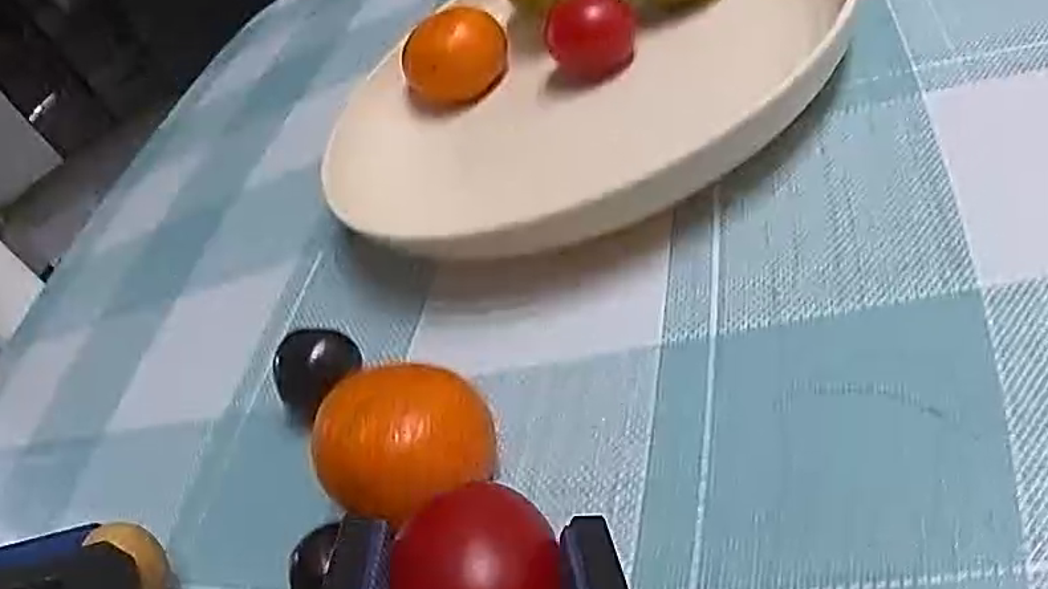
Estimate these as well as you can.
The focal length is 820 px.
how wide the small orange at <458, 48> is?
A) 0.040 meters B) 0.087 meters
A
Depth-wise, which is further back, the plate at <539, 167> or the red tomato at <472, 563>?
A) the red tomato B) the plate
B
